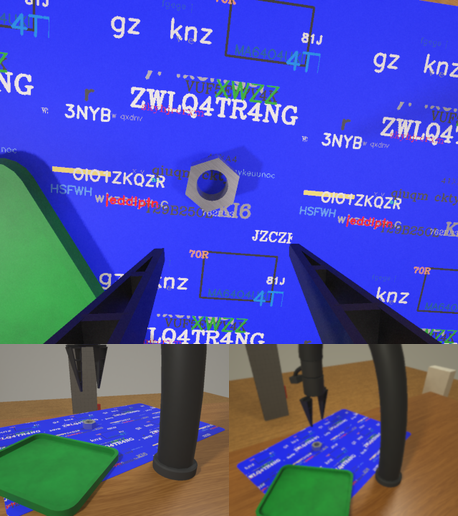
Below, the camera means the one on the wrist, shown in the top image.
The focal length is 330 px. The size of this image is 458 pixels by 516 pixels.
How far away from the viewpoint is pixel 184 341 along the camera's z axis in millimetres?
304

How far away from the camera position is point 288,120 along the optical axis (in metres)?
0.274

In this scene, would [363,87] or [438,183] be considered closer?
[363,87]

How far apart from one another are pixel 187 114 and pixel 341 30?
139 mm

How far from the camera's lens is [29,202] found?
0.253 meters

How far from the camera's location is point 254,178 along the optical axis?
0.921 ft

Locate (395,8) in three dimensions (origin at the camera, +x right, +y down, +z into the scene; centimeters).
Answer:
(13.2, -13.0, 26.3)

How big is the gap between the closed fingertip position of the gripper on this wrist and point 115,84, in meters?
0.170

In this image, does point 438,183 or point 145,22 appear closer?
point 145,22

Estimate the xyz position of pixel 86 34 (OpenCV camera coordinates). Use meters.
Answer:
(-0.107, -0.103, 0.250)

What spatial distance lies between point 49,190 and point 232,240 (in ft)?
0.514

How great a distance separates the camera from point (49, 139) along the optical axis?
262 millimetres

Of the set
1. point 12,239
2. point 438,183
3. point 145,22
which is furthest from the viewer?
point 438,183

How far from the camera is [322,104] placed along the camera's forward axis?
0.897 feet

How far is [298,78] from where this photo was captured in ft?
0.879

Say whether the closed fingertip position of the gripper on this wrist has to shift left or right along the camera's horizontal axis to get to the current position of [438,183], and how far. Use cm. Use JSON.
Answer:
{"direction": "right", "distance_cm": 18.7}

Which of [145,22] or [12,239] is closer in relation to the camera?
[145,22]

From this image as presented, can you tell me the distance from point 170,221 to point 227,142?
82 millimetres

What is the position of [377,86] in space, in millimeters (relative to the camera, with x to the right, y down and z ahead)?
(122, -71, 274)

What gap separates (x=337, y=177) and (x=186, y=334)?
196mm

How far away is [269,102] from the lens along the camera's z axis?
0.885 feet

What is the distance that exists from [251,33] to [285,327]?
0.260 meters

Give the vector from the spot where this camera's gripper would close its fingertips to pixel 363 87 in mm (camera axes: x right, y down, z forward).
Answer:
(111, -107, 116)

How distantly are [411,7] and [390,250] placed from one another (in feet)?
0.675

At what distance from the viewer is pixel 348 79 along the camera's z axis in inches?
10.68

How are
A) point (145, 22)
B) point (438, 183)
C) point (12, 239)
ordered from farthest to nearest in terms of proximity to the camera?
point (438, 183), point (12, 239), point (145, 22)
